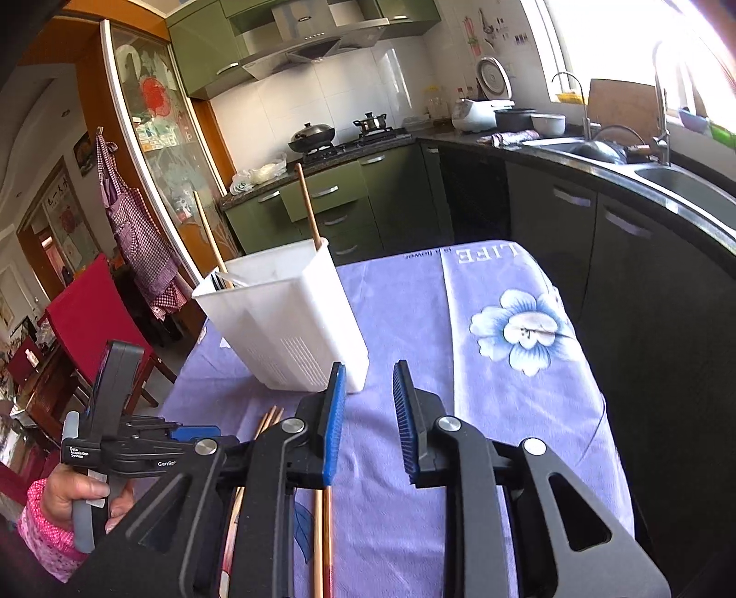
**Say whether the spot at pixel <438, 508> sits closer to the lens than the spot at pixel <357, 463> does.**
yep

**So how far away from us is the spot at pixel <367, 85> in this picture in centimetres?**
Depth: 166.8 centimetres.

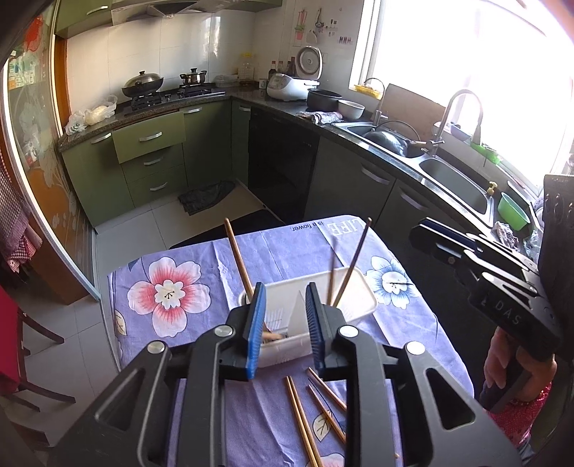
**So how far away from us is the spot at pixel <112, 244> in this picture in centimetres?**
Depth: 125.2 centimetres.

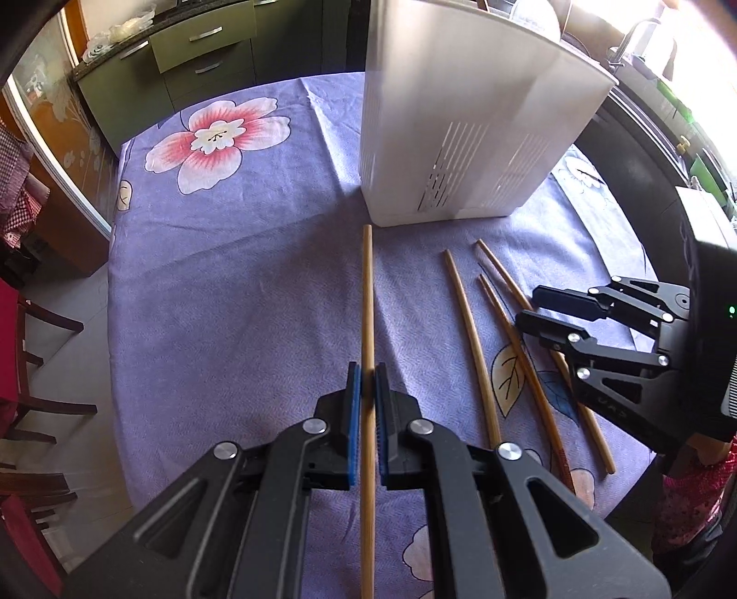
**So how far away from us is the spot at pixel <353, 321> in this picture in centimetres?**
Depth: 17.3 centimetres.

